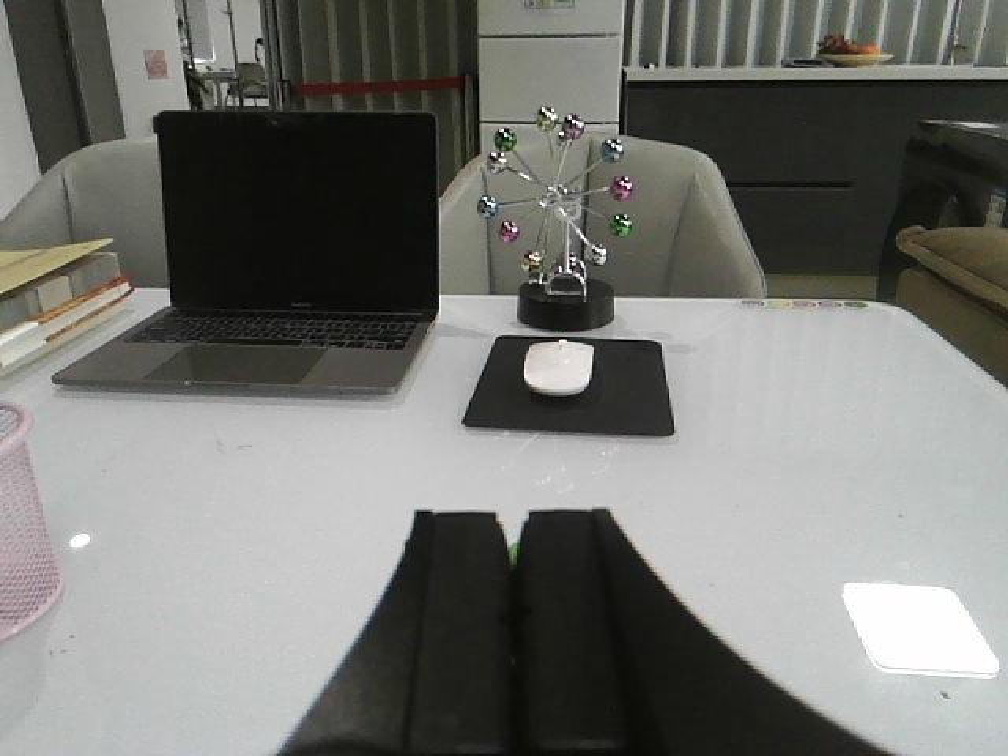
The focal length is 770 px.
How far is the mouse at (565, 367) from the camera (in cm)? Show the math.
Actual size ≈ 5.7 cm
Edge pixels: (525, 367), (592, 367)
Apparent size = 592 − 525 = 67 px
Depth = focal length × actual size / apparent size = 770 × 5.7 / 67 = 65.5 cm
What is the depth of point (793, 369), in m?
0.707
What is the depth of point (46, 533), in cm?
41.4
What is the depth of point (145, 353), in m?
0.729
